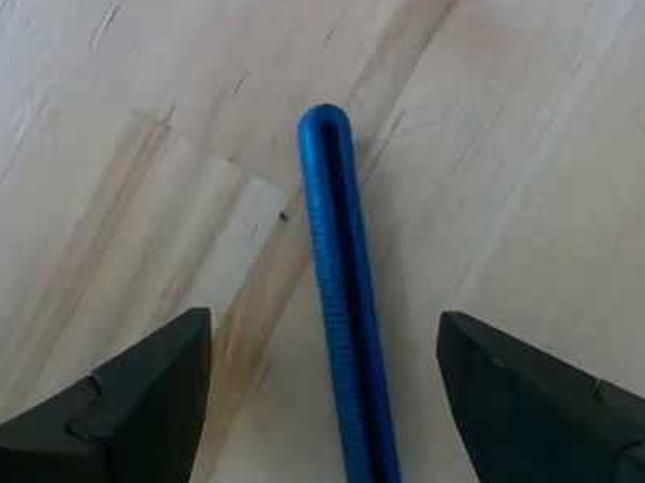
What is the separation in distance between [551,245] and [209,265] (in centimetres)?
7.5

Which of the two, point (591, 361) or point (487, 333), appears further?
point (591, 361)

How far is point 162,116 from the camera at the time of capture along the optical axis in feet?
0.383

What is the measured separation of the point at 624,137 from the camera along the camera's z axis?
0.121 meters

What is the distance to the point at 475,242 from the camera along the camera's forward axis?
0.119 m

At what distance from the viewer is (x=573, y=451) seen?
0.067 meters

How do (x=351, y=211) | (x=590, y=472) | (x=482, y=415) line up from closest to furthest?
(x=590, y=472) → (x=482, y=415) → (x=351, y=211)

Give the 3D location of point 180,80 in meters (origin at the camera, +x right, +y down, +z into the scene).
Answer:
(-0.032, -0.036, 0.117)

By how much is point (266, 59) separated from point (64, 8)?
0.048 meters

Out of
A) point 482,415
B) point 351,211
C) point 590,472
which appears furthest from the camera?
point 351,211

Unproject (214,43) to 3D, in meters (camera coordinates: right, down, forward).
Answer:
(-0.024, -0.045, 0.118)

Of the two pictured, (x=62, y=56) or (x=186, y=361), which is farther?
(x=62, y=56)

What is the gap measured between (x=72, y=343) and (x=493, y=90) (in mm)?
110

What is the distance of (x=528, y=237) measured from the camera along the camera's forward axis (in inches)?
4.72

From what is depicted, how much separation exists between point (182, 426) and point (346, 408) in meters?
0.039

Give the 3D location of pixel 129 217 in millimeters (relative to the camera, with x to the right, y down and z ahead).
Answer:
(-44, -5, 116)

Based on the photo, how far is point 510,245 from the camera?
0.393 feet

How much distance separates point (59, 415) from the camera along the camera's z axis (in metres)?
0.060

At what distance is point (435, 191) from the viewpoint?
0.119 meters

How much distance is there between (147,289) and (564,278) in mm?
92

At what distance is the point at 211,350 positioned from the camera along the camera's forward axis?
0.354 feet

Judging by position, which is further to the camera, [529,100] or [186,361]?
[529,100]
